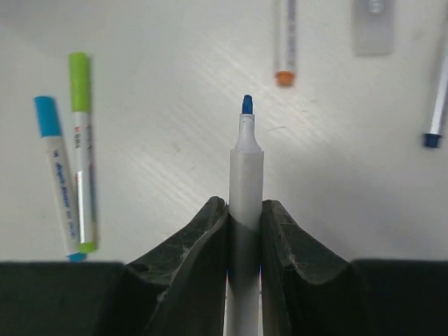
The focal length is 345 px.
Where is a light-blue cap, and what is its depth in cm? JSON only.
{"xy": [47, 116], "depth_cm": 24.5}
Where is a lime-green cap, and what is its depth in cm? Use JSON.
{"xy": [80, 81], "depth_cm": 23.9}
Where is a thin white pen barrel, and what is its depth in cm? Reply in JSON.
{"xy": [246, 162], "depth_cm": 13.5}
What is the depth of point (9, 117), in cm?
25.8
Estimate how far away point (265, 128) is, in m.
0.225
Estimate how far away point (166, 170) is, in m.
0.237
